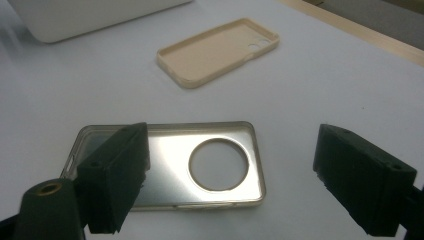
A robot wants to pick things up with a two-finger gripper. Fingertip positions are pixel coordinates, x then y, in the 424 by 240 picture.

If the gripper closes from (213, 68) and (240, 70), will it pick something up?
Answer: No

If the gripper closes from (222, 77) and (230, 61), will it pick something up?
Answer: No

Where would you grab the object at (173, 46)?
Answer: [[202, 26], [224, 39]]

